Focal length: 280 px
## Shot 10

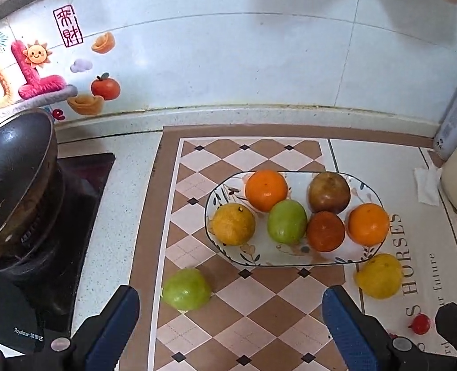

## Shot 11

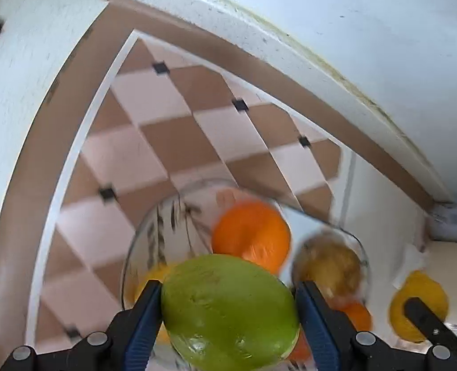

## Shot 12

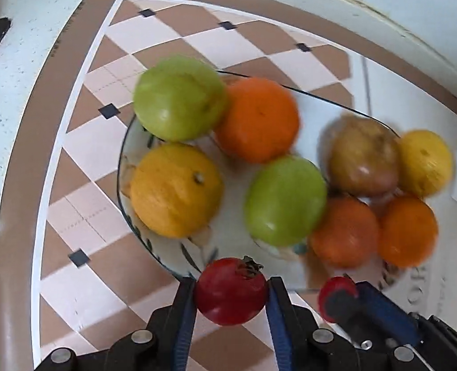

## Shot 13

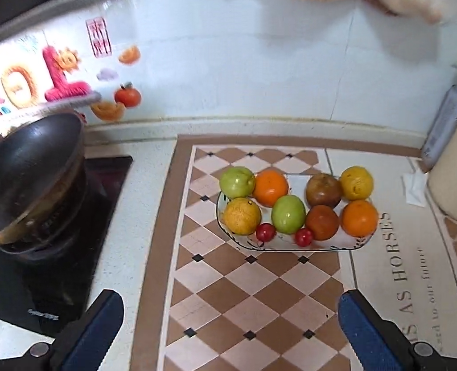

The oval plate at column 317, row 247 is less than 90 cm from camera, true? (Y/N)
Y.

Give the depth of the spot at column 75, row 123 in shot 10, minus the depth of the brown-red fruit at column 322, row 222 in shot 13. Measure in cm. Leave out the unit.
14.4

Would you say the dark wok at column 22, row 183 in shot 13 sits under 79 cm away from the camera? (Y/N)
Y.

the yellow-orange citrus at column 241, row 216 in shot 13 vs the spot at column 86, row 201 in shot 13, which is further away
spot at column 86, row 201 in shot 13

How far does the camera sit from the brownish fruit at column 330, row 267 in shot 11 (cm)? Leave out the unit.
23.5

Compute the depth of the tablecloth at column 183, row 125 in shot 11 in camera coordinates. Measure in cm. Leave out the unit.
23.6

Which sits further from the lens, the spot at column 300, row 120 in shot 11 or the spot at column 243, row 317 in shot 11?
spot at column 300, row 120 in shot 11

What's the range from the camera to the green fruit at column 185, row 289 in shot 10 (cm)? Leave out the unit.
30.8

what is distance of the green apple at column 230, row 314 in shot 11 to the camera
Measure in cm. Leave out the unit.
8.6

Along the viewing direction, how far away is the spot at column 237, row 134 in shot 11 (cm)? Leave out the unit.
26.0

